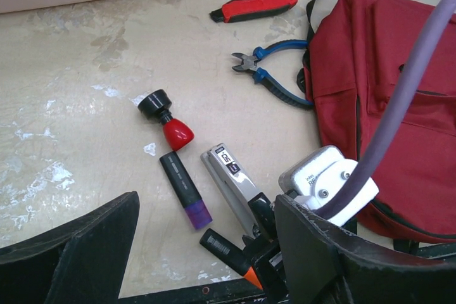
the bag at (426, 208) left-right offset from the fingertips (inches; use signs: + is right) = +12.1
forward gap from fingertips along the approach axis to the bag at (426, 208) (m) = 0.121
